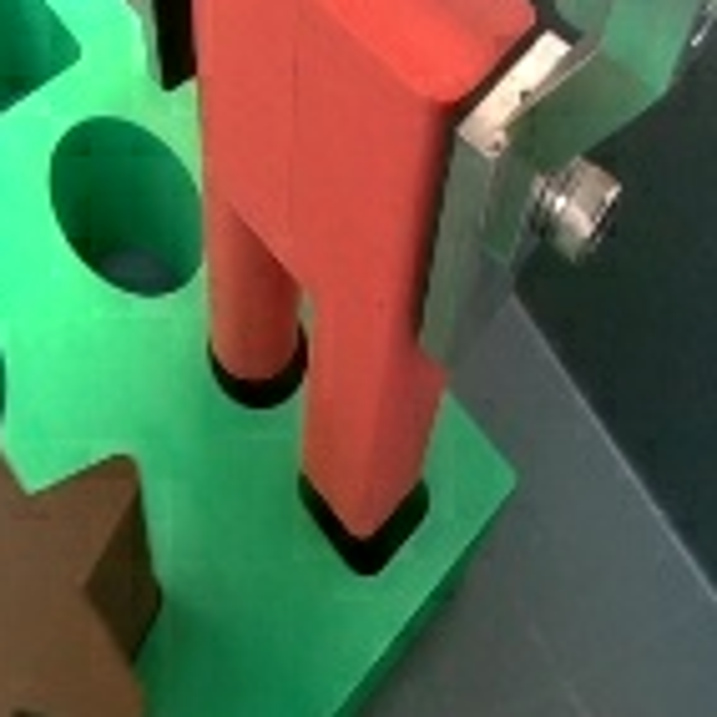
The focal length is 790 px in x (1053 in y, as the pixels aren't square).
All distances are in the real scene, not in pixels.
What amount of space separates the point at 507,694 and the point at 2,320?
161mm

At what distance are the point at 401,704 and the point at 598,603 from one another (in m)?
0.066

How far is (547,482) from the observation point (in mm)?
262

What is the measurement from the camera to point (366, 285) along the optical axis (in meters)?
0.133

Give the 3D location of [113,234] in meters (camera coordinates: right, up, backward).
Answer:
(-0.084, 0.032, -0.264)

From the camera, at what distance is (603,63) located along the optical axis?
0.098 metres

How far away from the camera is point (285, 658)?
17.8 cm

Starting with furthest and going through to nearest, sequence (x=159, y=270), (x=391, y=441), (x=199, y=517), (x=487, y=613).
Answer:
(x=159, y=270) > (x=487, y=613) > (x=199, y=517) > (x=391, y=441)

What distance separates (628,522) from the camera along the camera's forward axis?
0.260 metres

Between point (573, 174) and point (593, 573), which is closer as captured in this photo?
point (573, 174)

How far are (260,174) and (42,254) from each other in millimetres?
95

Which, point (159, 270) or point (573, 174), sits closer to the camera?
point (573, 174)

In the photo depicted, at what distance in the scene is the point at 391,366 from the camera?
0.463 feet

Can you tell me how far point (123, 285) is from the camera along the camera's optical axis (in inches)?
10.38

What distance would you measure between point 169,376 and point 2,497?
0.240 feet

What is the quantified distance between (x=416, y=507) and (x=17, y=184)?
0.429 feet

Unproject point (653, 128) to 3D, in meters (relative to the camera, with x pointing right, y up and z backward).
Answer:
(0.087, 0.051, -0.240)

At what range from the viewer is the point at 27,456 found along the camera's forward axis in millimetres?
186

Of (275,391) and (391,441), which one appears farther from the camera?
(275,391)

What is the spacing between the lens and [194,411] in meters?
0.198

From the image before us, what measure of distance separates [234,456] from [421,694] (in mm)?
79

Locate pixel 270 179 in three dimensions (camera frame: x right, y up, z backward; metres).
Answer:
(-0.016, 0.024, -0.142)

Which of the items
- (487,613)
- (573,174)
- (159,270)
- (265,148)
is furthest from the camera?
(159,270)
